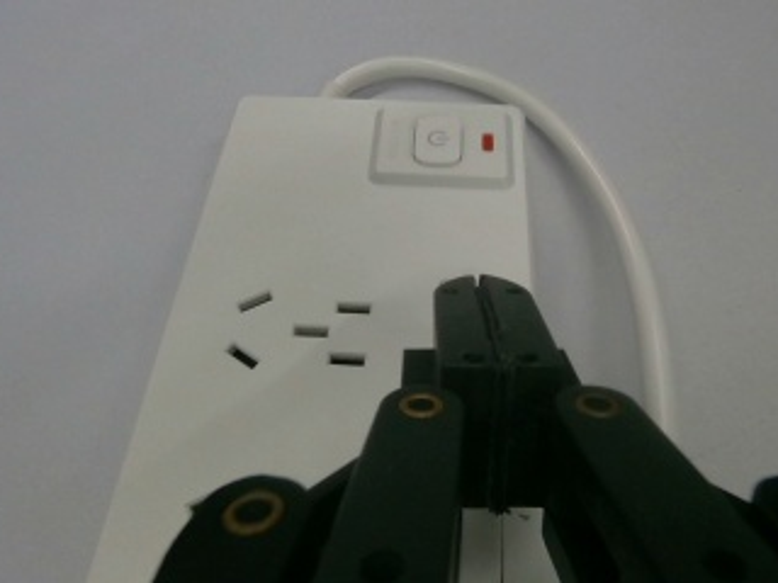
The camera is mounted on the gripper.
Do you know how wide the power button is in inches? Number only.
0.5
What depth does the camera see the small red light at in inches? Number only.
5.8
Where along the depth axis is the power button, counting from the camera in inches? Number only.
5.7
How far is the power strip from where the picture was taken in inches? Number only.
5.0
